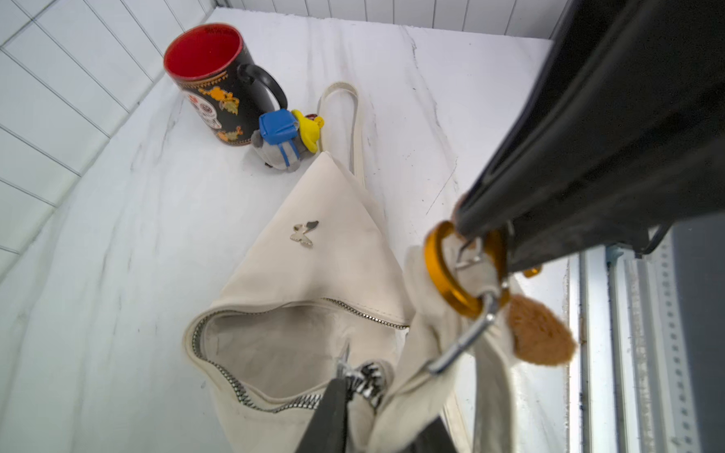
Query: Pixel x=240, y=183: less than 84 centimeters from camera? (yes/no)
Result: Yes
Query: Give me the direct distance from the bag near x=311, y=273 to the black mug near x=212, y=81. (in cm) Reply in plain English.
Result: Looks like 24.6 centimeters.
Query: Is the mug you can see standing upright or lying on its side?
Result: The mug is standing upright.
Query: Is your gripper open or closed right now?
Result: Closed on the cream material.
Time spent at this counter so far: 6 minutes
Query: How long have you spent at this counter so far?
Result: I have spent 6 minutes at this counter so far.
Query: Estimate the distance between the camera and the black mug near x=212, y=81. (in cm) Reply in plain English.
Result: Depth: 32.5 centimeters.
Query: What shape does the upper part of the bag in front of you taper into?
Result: It tapers into a roughly triangular point.
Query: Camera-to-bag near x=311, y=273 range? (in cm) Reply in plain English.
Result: Its depth is about 26.2 centimeters.
